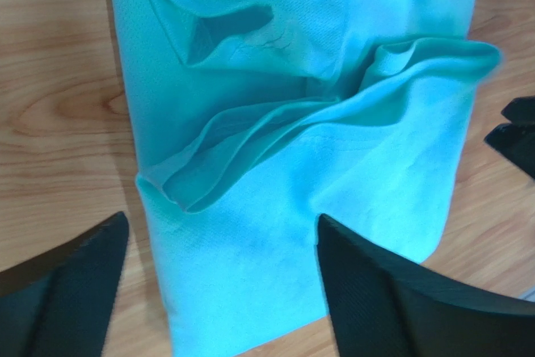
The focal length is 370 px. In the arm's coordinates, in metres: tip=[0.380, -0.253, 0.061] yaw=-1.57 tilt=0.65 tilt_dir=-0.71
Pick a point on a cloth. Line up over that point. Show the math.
Cloth: at (305, 70)
Where the gripper would land: (205, 204)
Gap right in the image ≈ 0.057 m
Gap up in the image ≈ 0.054 m
Image right, in the arm's axes = (cos(yaw), sin(yaw)) = (cos(-1.57), sin(-1.57)) = (0.001, -1.000)
Image up, in the arm's axes = (-sin(yaw), cos(yaw)) = (1.000, 0.001)
Move = gap right × image right + gap up × image up = 0.057 × (0.001, -1.000) + 0.054 × (1.000, 0.001) = (0.054, -0.057) m
Goal = tip + move = (0.380, -0.253) + (0.054, -0.057) = (0.434, -0.310) m
Distance to move = √(0.054² + (-0.057)²) = 0.079 m
Lined up before the move (within 0.02 m)? 0.079 ≥ 0.02, so no
